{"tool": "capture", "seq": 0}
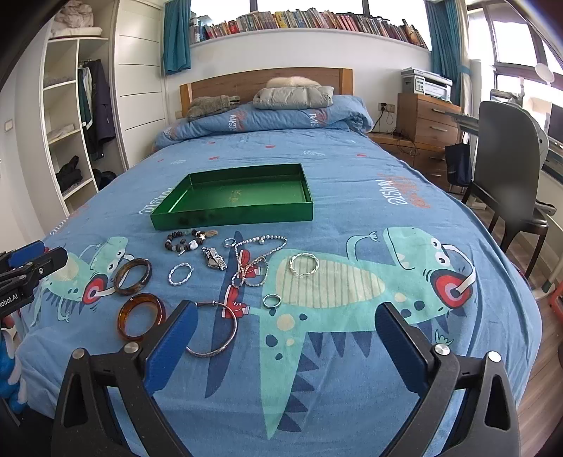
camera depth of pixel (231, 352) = 194 millimeters.
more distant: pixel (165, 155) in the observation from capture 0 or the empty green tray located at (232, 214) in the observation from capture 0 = Pixel (165, 155) in the observation from capture 0.
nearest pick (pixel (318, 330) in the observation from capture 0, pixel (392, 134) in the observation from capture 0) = Pixel (318, 330) in the observation from capture 0.
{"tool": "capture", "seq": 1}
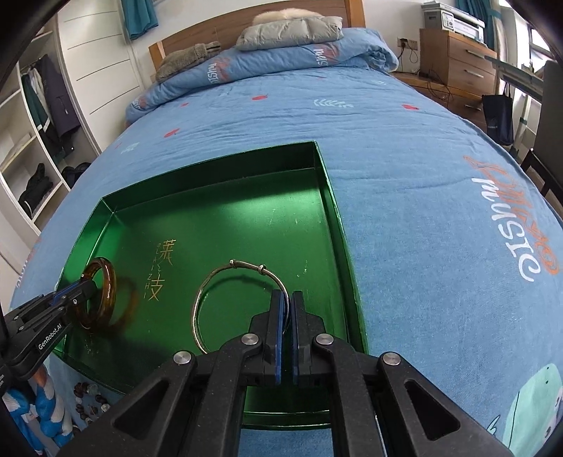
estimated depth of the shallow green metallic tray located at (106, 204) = 229 millimeters.
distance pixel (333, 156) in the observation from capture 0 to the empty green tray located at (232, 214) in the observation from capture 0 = 526 millimeters.
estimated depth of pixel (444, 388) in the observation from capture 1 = 80 millimeters.
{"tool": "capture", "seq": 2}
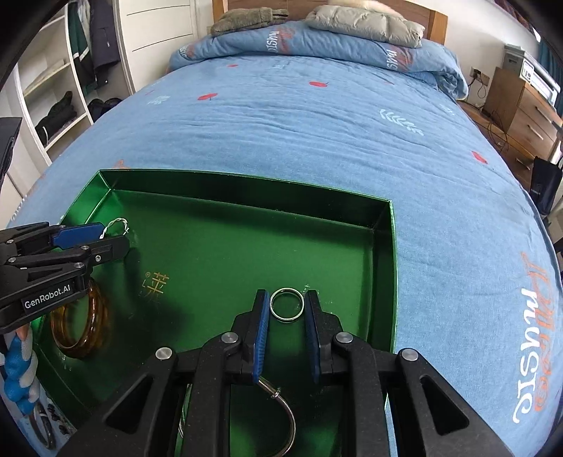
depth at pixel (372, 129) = 277 millimeters.
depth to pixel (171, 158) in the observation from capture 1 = 326 millimeters.
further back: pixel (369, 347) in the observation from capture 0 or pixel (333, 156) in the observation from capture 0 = Pixel (333, 156) in the observation from capture 0.
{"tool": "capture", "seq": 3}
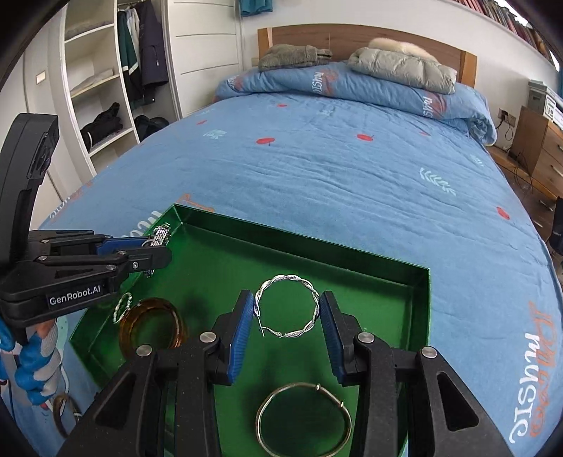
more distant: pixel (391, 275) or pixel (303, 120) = Pixel (303, 120).
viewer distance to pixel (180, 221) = 264 millimeters.
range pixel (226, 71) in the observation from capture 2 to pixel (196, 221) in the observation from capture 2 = 658 millimeters.
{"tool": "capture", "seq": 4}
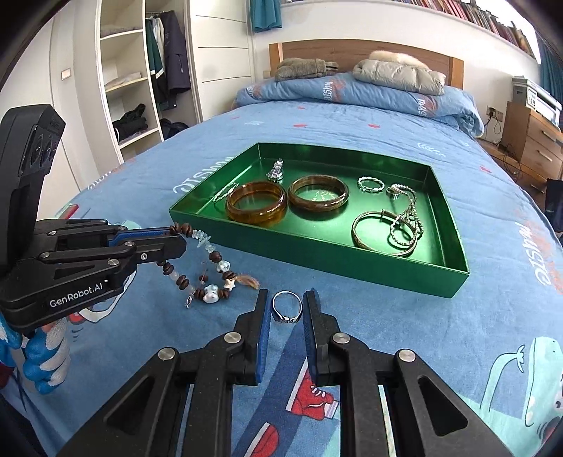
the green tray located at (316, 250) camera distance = 170 millimeters.
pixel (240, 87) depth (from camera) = 1523 millimeters.
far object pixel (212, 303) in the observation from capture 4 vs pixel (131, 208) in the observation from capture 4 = Pixel (131, 208) in the observation from capture 4.
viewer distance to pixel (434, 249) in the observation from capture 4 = 189 millimeters.
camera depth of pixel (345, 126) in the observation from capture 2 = 276 millimeters.
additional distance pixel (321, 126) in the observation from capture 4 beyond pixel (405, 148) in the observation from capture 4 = 123 millimeters.
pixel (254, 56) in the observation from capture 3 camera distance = 1307 millimeters.
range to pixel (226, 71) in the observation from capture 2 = 530 millimeters.
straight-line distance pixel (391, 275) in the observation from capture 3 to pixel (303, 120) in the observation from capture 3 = 567 millimeters.
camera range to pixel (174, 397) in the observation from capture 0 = 150 millimeters.
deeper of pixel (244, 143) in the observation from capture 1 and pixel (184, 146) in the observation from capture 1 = Pixel (184, 146) in the observation from capture 1.
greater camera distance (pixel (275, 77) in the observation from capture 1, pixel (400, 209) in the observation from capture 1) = Pixel (275, 77) in the observation from capture 1.
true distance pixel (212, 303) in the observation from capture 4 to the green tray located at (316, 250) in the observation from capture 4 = 97 millimeters.
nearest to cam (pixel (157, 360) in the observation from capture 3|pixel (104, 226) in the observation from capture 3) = Pixel (157, 360) in the observation from capture 3.
